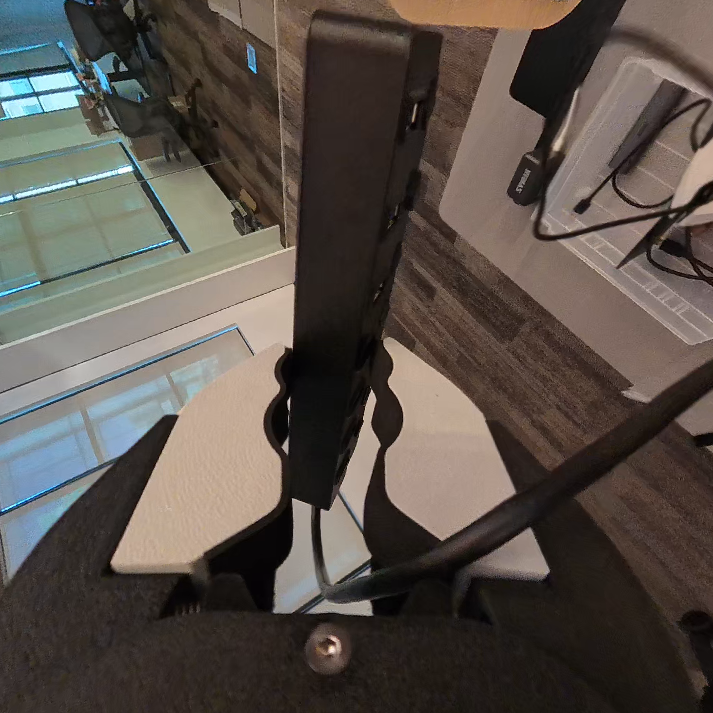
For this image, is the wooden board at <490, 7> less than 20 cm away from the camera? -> Nope.
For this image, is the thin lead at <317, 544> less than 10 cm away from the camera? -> Nope.
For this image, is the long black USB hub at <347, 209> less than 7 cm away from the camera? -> Nope.
